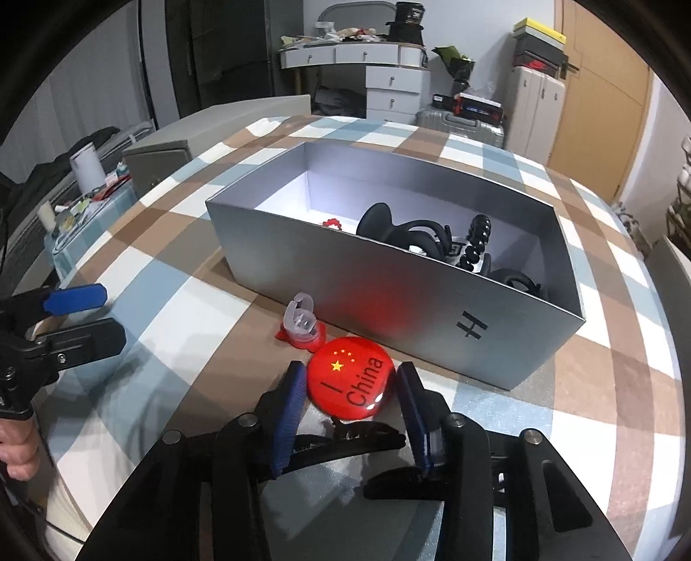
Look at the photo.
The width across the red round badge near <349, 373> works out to 0.037 m.
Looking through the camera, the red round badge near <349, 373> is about 0.120 m away.
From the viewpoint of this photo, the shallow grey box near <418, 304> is 0.104 m away.
